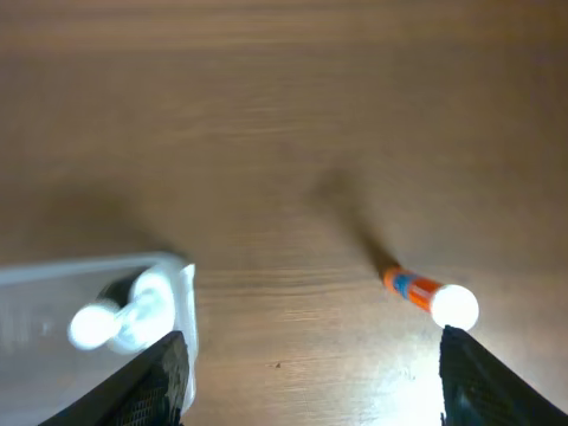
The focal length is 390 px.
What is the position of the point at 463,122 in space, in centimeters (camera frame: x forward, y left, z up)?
(43.2, -20.6, 10.4)

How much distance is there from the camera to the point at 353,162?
0.42m

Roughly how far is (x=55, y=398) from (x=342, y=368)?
299 millimetres

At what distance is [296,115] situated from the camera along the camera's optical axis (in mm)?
418

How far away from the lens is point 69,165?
1.314 ft

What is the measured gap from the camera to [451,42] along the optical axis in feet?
1.42

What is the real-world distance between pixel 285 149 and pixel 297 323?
189mm

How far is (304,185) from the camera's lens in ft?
1.37

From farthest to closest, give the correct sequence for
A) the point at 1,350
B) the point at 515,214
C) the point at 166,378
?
1. the point at 515,214
2. the point at 1,350
3. the point at 166,378

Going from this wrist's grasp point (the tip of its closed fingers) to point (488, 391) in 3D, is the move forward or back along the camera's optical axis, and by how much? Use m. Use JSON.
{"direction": "back", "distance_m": 0.026}

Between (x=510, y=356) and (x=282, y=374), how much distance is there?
0.27 metres

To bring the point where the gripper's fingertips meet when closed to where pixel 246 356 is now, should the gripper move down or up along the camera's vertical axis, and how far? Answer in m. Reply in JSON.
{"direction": "down", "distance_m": 0.119}

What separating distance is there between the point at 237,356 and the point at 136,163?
229 millimetres

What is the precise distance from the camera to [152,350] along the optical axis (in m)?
0.08

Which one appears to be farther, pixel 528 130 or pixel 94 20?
pixel 528 130

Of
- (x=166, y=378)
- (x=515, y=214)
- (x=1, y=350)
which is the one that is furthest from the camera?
(x=515, y=214)

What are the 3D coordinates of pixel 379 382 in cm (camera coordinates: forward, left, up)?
(42.3, -10.6, -18.9)

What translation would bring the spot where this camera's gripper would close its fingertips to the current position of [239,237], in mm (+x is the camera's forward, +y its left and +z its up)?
(317, 50, 9)

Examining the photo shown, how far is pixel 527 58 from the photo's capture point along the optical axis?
0.44 metres

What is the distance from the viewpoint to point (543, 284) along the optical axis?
1.435 feet

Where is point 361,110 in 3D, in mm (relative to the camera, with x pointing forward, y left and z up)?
(423, -86, 114)

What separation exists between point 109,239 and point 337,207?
242mm

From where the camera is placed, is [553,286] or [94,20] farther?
[553,286]

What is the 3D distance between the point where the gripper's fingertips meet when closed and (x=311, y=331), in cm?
33.7

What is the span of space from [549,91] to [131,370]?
0.53 meters

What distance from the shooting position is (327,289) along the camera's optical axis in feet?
1.37

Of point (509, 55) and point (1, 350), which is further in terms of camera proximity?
point (509, 55)
